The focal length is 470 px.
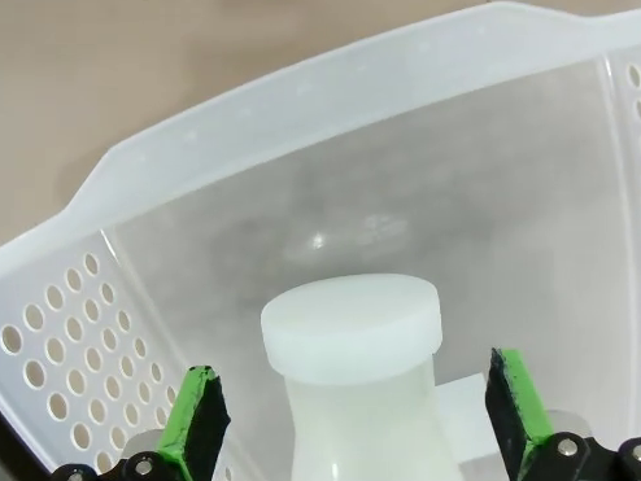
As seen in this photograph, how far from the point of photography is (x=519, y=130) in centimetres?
14.3

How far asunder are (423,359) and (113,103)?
0.127 m

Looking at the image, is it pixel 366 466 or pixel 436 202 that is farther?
pixel 436 202

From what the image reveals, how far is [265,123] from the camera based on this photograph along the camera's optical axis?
7.6 centimetres

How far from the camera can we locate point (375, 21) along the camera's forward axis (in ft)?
0.437

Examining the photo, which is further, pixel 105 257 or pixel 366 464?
pixel 105 257

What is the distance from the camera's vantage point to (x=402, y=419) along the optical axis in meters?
0.119

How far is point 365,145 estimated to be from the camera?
147 mm

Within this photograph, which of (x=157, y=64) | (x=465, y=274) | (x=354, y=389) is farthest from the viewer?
(x=465, y=274)

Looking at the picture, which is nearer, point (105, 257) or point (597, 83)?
point (597, 83)

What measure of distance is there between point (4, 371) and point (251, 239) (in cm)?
9.1

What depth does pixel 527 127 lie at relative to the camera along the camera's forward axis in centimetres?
14.2

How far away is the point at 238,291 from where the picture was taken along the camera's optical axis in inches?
6.58

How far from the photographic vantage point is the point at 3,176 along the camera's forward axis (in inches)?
6.10

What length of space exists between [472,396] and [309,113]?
151 mm

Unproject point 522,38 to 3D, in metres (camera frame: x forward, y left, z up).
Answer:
(0.068, -0.033, 0.034)

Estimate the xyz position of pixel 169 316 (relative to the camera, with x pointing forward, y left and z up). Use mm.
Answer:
(172, 58, -29)

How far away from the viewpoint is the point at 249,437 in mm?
193

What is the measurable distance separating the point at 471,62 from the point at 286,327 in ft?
0.260

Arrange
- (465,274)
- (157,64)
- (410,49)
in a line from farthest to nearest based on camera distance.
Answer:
(465,274) → (157,64) → (410,49)

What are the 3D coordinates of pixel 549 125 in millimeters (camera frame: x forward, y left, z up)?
(141, -76, 39)

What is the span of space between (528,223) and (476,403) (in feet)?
0.265
